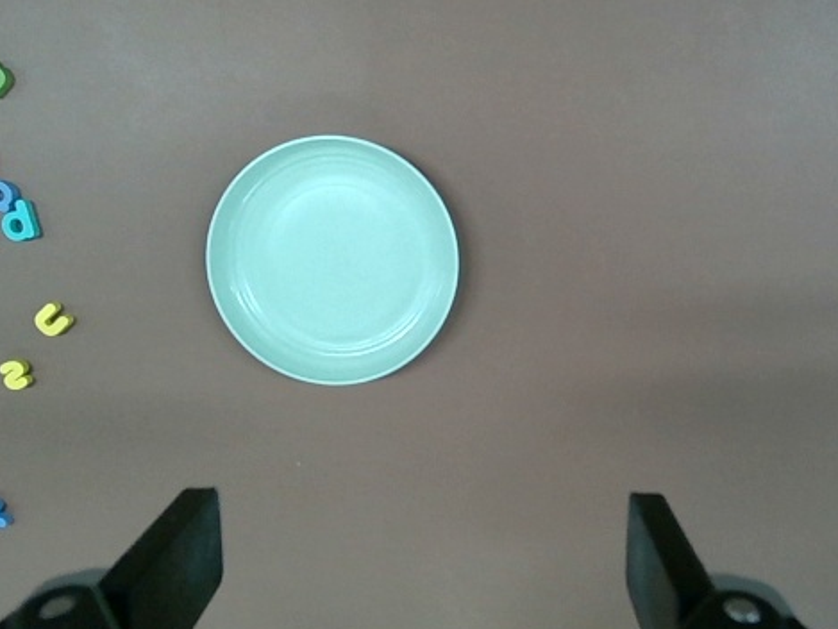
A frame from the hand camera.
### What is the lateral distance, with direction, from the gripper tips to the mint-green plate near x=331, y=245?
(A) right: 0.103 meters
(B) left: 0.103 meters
(B) left: 0.103 meters

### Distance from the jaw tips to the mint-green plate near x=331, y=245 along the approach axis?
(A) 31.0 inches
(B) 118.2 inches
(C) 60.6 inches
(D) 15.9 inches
(D) 15.9 inches

